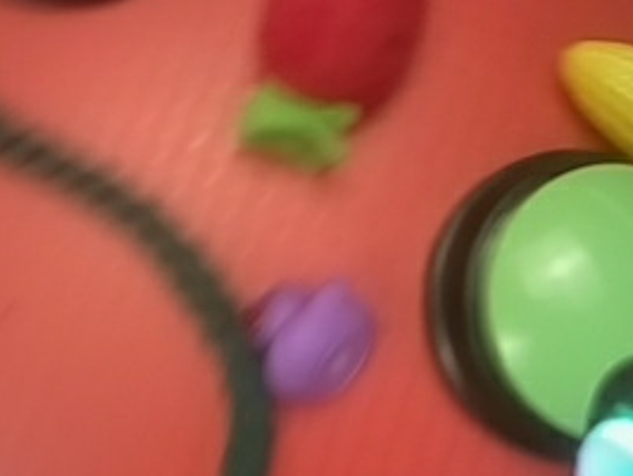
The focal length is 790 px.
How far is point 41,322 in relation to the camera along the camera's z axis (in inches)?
8.74

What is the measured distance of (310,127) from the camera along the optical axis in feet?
0.68

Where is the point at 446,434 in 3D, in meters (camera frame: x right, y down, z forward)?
(0.037, 0.056, 0.227)

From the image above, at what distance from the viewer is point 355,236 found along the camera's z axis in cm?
23.2

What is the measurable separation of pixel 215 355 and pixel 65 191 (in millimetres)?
65

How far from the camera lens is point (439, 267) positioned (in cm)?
22.7

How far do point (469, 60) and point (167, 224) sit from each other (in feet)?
0.35

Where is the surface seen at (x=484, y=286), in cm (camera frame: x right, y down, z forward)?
(4.4, 1.3, 20.6)

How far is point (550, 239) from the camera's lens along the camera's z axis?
0.666ft

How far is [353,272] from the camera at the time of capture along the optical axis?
0.756ft

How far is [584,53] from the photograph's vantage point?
22.8 cm

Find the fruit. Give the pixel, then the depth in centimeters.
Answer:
[348,22], 19.7 centimeters

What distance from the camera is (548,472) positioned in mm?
228

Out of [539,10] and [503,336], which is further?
[539,10]

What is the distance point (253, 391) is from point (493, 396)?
0.07m

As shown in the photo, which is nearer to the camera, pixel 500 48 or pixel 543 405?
pixel 543 405
